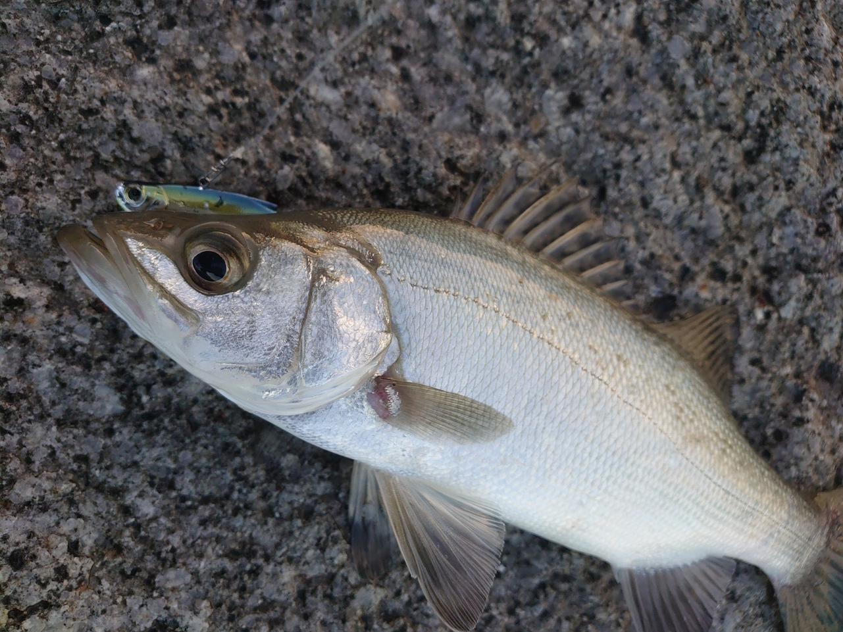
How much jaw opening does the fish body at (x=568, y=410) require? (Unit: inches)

About 3.9 inches, judging by the image.

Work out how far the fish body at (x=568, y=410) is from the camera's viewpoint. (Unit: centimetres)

24.6 centimetres, roughly.

